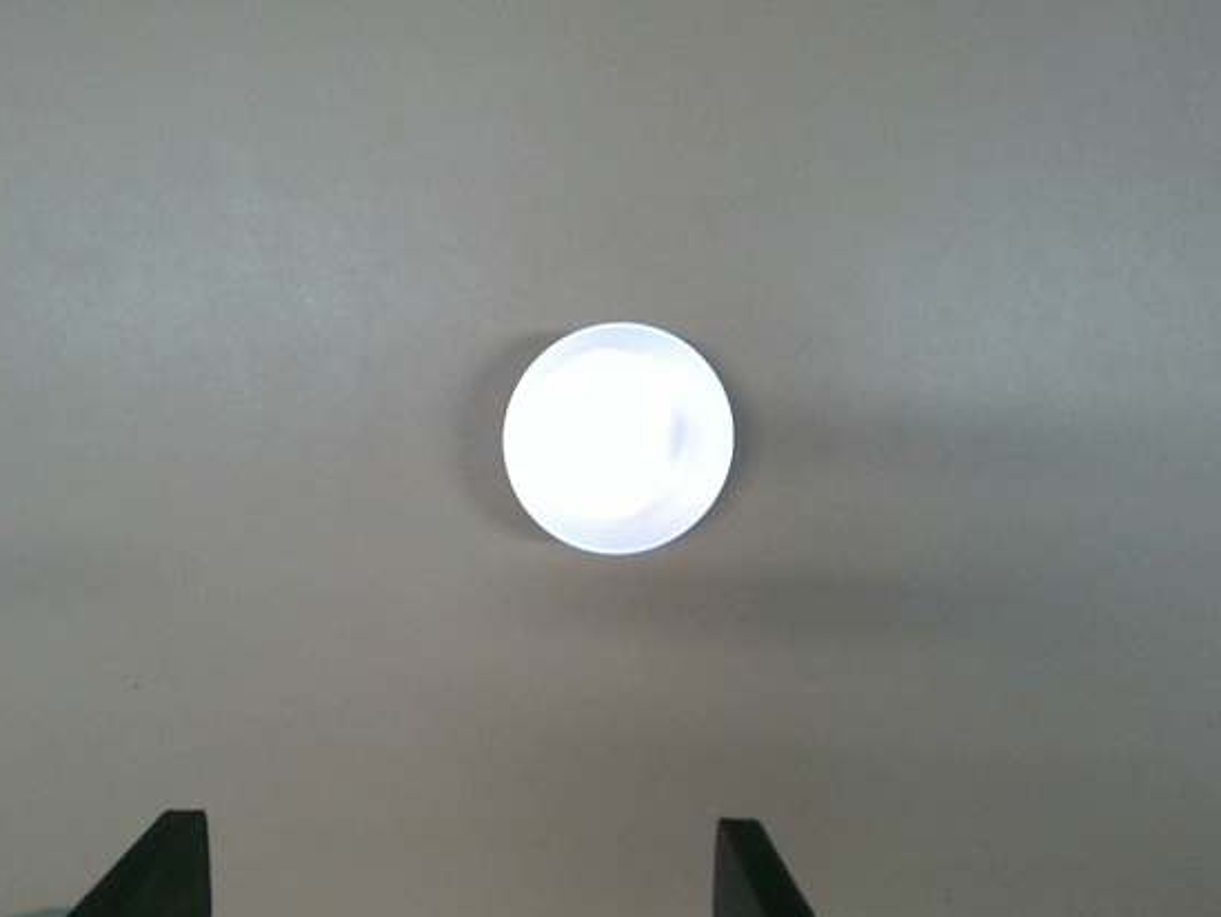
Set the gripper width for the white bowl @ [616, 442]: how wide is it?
12.3 cm
